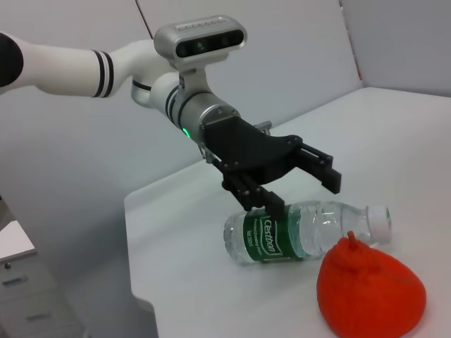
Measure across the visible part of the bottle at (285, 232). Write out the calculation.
Actual size ≈ 17.7 cm
Endpoints: (224, 239), (390, 221)
Size in pixels = √((390 - 224)² + (239 - 221)²) = 167 px
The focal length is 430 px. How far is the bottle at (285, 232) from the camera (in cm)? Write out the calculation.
Distance from the camera = focal length × actual size / size in pixels = 430 × 17.7 / 167 = 45.6 cm
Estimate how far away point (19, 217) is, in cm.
84.8
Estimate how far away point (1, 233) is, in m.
1.71
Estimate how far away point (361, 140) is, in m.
0.71
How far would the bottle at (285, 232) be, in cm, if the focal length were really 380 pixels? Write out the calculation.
Distance from the camera = focal length × actual size / size in pixels = 380 × 17.7 / 167 = 40.3 cm
